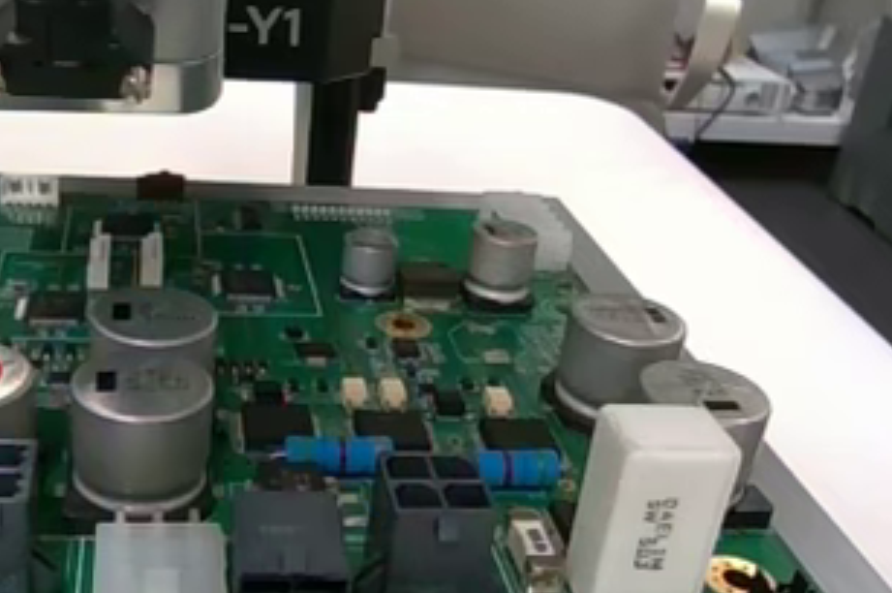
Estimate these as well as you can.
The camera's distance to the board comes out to 7.0 inches.
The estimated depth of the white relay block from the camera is 4.9 inches.
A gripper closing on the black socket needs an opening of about 0.5 inches.
